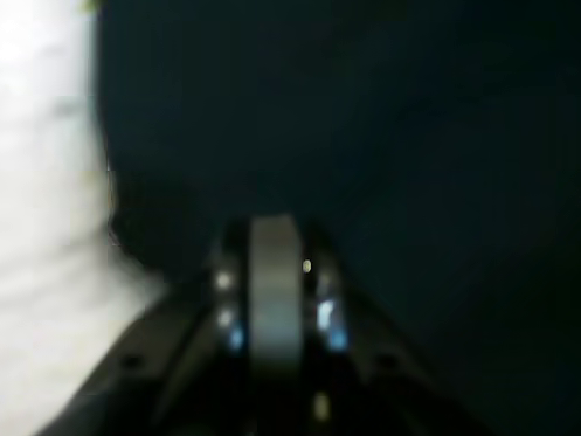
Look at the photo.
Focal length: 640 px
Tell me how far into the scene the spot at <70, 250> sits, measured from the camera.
The depth at the spot at <70, 250> is 20.1 cm.

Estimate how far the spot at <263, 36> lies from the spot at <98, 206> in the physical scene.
A straight line from the spot at <98, 206> to the spot at <263, 36> would be 7.2 cm long.

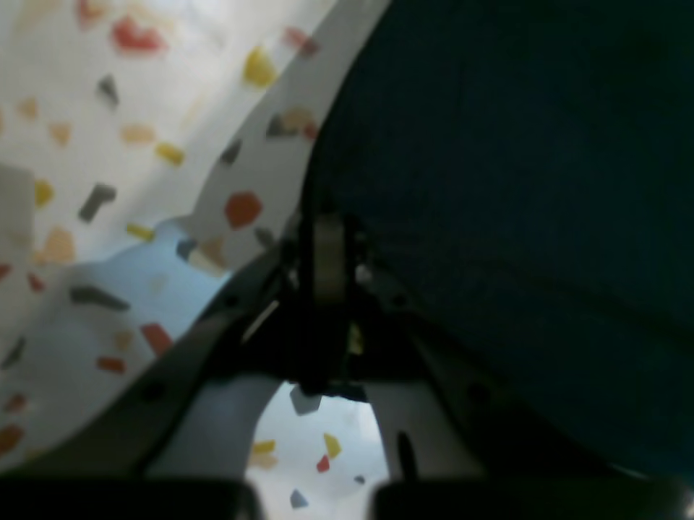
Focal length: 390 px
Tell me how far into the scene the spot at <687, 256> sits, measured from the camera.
The depth at the spot at <687, 256> is 18.3 cm.

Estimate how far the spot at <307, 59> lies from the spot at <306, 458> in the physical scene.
A straight line from the spot at <306, 458> to the spot at <307, 59> would be 16.1 cm long.

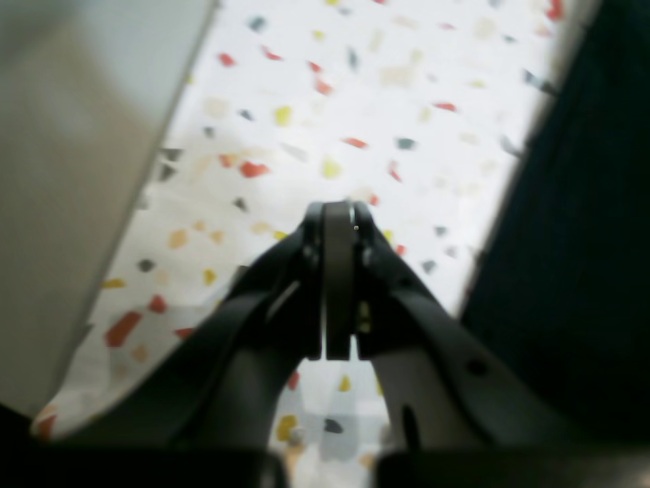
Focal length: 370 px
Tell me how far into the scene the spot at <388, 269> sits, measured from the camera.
The depth at the spot at <388, 269> is 9.1 cm.

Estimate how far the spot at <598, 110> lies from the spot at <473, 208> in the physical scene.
A straight line from the spot at <473, 208> to the spot at <598, 110> would be 8.1 cm long.

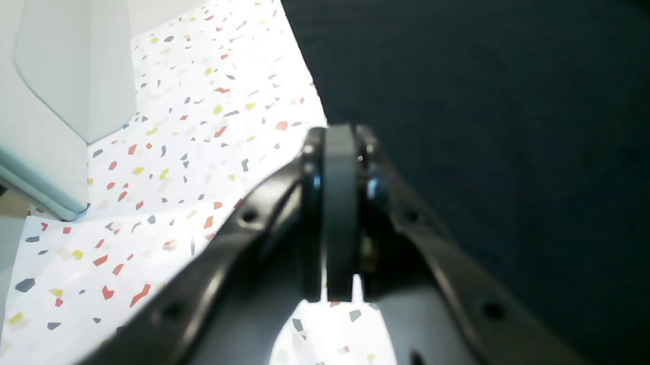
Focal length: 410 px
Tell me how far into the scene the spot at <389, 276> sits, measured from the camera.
The depth at the spot at <389, 276> is 9.4 cm.

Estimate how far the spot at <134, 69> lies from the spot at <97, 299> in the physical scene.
A straight line from the spot at <97, 299> to the spot at <134, 69> would be 29.2 cm long.

